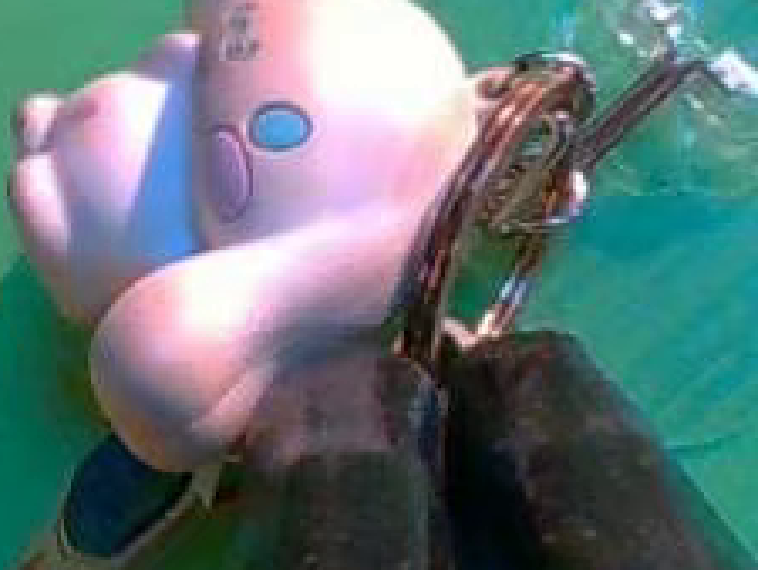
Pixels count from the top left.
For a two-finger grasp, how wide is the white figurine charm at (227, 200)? Around 3.9 centimeters, I'd say.
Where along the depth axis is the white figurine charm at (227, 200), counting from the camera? The depth is 10.4 centimeters.
